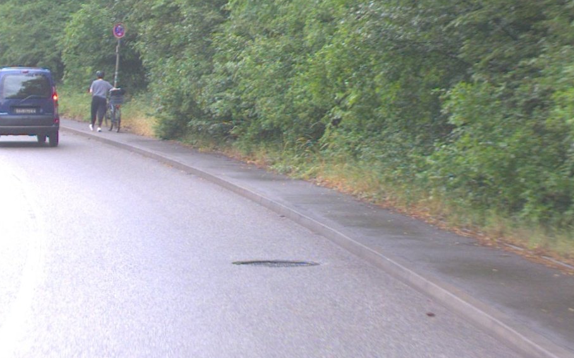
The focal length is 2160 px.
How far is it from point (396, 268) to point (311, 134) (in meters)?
16.7

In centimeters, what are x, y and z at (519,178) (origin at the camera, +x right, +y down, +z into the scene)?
(241, -1, 2241)

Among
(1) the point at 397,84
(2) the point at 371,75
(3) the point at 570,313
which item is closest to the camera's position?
(3) the point at 570,313

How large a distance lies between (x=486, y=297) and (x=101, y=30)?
47.4 metres

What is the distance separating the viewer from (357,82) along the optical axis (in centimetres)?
2894

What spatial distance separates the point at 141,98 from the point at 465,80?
29.5m

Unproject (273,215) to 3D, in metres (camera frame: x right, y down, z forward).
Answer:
(-0.17, 0.47, 27.80)

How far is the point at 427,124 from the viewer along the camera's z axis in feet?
91.8

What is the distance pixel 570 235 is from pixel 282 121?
20.9 meters

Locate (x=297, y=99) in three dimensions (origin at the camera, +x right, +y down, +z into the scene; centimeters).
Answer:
(17, -133, 3624)

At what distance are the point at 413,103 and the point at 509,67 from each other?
4.28ft

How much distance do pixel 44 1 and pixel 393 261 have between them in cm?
5482

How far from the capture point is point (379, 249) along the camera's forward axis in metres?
21.0

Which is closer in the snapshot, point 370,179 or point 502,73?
point 502,73

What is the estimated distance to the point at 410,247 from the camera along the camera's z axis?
69.4 ft

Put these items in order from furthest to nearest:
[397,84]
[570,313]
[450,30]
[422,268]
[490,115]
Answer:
[397,84], [450,30], [490,115], [422,268], [570,313]

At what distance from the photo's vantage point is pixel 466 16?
2631cm

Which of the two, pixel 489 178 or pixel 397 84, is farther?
pixel 397 84

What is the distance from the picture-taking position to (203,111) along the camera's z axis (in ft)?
153

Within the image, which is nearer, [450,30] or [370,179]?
[450,30]

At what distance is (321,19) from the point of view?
3546 centimetres

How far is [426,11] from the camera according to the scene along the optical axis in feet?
94.8

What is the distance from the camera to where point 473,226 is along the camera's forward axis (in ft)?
77.6
